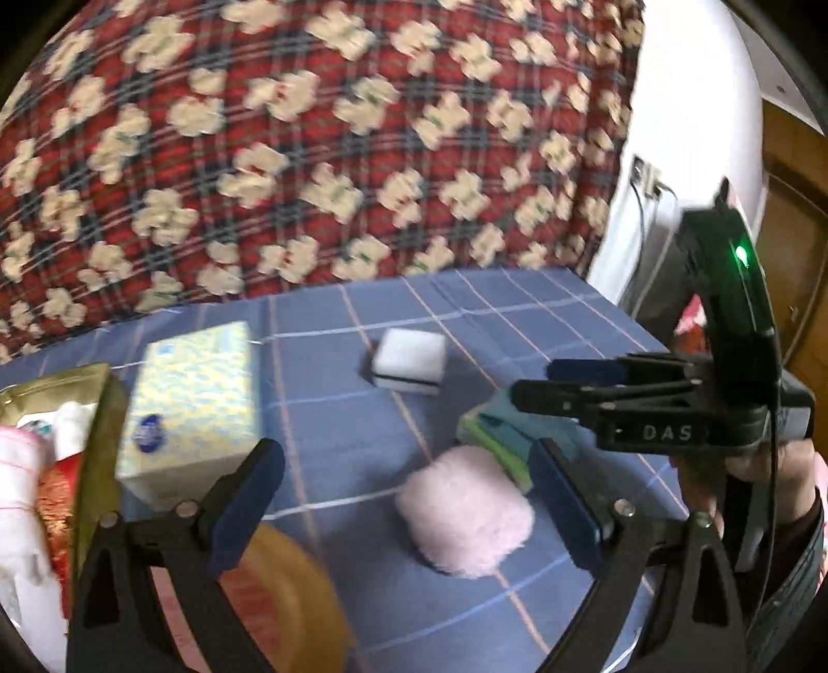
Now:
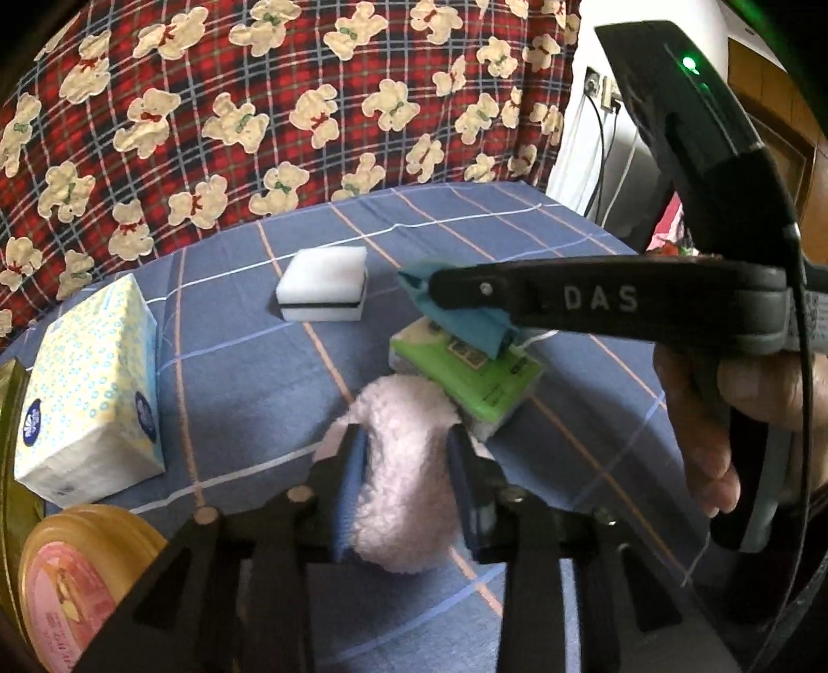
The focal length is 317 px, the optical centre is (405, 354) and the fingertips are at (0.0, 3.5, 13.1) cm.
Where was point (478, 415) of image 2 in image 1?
[521, 478]
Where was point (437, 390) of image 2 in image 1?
[493, 458]
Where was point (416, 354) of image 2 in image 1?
[482, 432]
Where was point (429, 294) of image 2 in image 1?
[508, 396]
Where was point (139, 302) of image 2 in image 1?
[250, 348]
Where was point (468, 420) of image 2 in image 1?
[515, 482]
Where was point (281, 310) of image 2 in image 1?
[373, 378]
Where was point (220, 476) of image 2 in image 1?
[323, 502]
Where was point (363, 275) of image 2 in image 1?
[445, 362]
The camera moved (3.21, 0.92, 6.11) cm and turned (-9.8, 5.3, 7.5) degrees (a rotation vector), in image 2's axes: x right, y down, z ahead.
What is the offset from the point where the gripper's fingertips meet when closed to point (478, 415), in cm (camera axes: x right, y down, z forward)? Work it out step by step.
In image 1: (521, 478)
Lens distortion: too large to triangulate
Depth ≈ 13.6 cm
Right of the camera ≈ 3.3 cm
Down from the camera ≈ 2.7 cm
From the fingertips = (right, down, depth) - fingertips = (3.3, 2.7, 13.6) - (0.0, 3.5, 13.1) = (3.3, -0.8, 0.5) cm
Between the fingers? maybe
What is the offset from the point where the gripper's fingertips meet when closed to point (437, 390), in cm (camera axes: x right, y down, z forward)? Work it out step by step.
In image 1: (493, 458)
Lens distortion: too large to triangulate
Depth ≈ 13.8 cm
Right of the camera = (x - centre x) * depth / focal length = (437 - 405) * 13.8 / 317 = 1.4 cm
Down from the camera = (y - centre y) * depth / focal length = (390 - 354) * 13.8 / 317 = 1.6 cm
From the fingertips = (right, down, depth) - fingertips = (1.4, 1.6, 13.8) - (0.0, 3.5, 13.1) = (1.4, -1.9, 0.7) cm
Between the fingers? maybe
